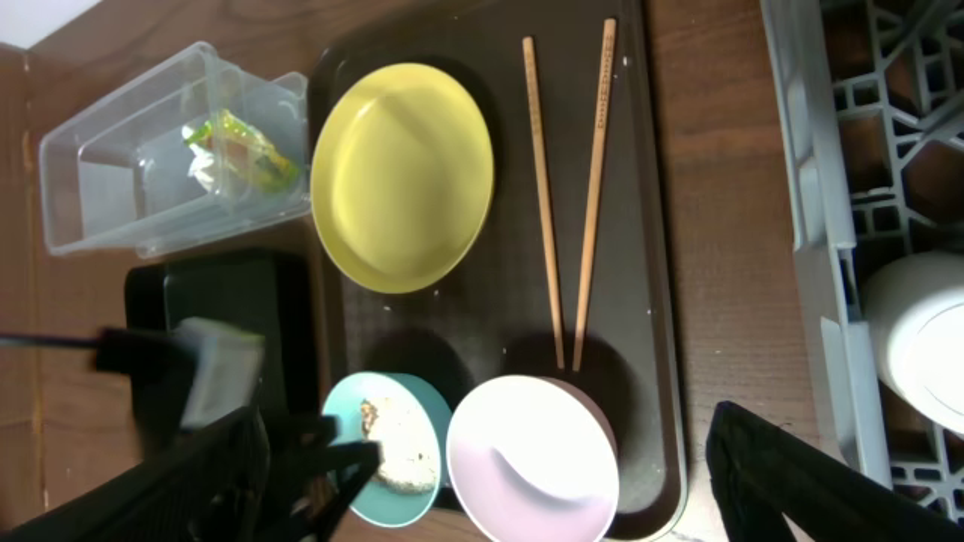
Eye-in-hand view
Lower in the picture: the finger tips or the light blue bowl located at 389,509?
The light blue bowl located at 389,509.
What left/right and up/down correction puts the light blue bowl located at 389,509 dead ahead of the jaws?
Left: 7.3 cm, down: 27.2 cm.
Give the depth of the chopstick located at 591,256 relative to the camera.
33.5 cm.
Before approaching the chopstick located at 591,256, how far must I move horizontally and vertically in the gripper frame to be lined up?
Right: 7.6 cm, down: 6.0 cm.
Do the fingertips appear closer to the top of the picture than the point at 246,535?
Yep.
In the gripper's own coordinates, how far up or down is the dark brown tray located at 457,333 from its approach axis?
Down: 13.8 cm.
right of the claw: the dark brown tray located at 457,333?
Nope.
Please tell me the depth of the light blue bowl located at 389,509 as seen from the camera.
39.6 cm.
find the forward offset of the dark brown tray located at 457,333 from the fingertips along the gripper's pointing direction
26.2 cm.
